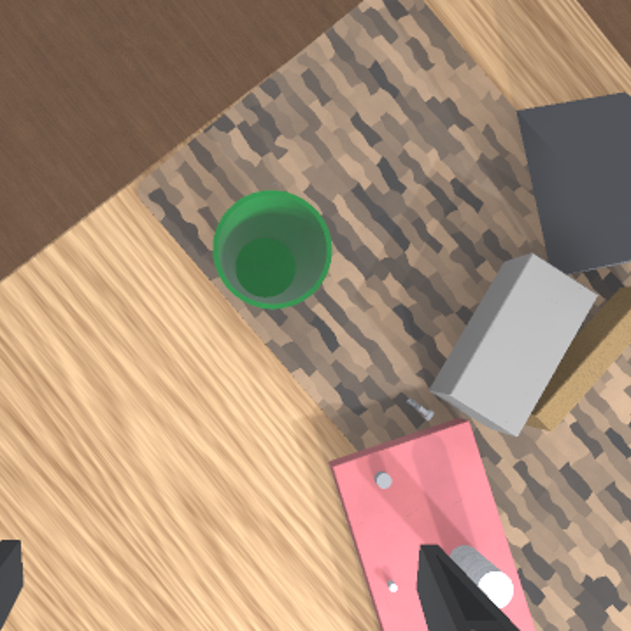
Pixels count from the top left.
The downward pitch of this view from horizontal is 82 deg.
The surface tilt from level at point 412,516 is 0 deg.
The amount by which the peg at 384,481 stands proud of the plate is 0.9 centimetres.
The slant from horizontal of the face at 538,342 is 0 deg.
